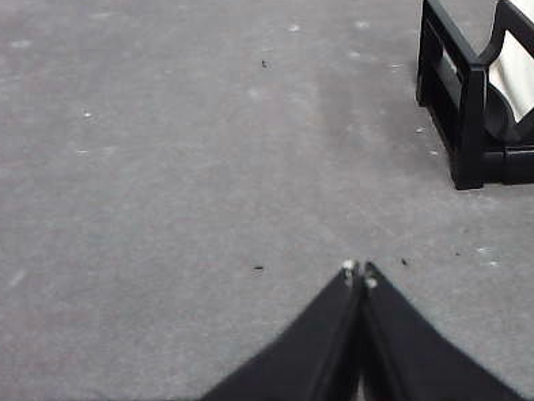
<question>If the robot grabbed at the view's centre and missed the rack at (492, 147), which way should the next attempt move, left or right?</question>
<answer>Right</answer>
<question>If this image were displayed normally, would the part of the rack at (492, 147) show up on the left or right half?</question>
<answer>Right</answer>
